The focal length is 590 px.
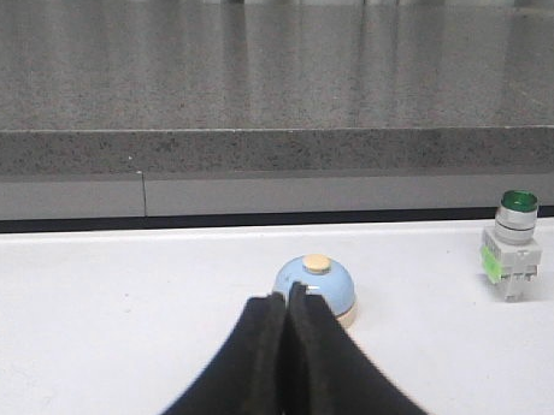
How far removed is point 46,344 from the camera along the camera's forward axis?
1.330ft

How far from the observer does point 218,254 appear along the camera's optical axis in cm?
50.4

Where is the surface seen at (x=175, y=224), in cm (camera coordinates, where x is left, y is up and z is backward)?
(9.5, -1.6, -55.1)

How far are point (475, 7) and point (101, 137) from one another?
2.554 feet

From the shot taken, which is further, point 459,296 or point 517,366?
point 459,296

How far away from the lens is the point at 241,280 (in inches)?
18.55

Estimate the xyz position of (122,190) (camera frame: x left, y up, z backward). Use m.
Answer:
(0.137, 0.015, -0.525)

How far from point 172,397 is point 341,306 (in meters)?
0.127

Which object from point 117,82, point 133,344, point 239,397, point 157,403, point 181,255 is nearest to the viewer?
point 239,397

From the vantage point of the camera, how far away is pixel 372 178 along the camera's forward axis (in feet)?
1.751

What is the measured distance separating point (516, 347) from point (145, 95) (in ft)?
1.295

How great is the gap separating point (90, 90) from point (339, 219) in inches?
10.80

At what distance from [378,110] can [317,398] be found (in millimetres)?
484

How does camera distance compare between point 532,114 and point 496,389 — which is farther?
point 532,114

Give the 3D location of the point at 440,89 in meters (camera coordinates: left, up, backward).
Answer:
(-0.166, 0.120, -0.599)

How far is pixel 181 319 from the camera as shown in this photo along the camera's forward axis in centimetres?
42.9

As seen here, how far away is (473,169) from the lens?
0.529 m

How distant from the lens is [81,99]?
0.562 m

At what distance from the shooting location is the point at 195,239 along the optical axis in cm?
52.5

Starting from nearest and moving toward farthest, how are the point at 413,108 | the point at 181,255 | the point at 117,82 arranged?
the point at 181,255, the point at 413,108, the point at 117,82

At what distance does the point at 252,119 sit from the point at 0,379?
0.277 metres

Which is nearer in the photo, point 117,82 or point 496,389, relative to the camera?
point 496,389

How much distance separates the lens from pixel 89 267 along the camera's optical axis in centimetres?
48.6
